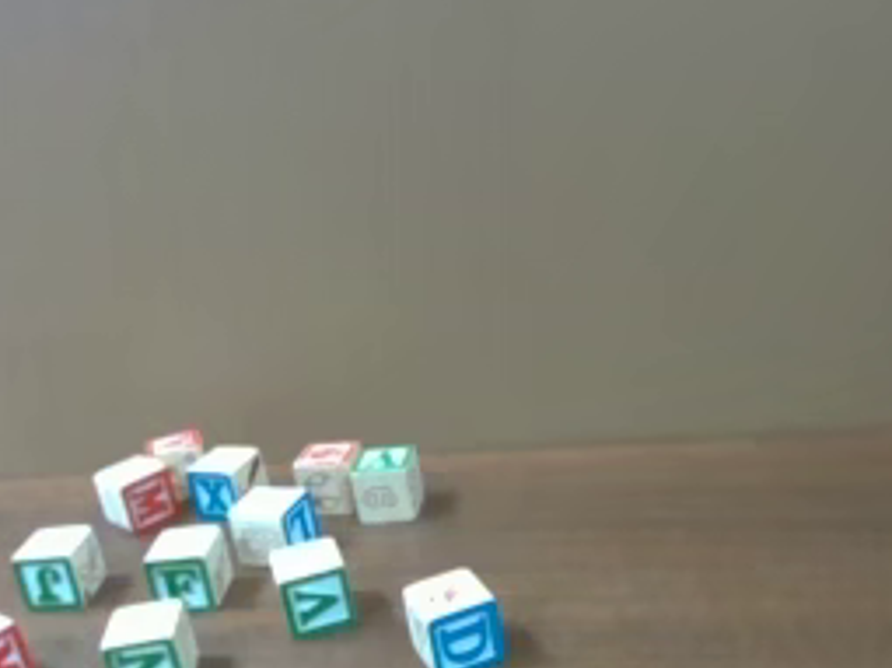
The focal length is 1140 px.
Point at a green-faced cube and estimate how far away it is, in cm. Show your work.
Location: (148, 645)
Endpoints: (103, 654), (197, 654)
Apparent span = 197 - 103 = 94 px
True span ~ 3.7 cm
Depth = focal length * true span / apparent span = 1140 * 3.7 / 94 = 44.9 cm
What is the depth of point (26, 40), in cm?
60.1
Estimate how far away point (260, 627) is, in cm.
51.3
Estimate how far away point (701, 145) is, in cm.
57.4
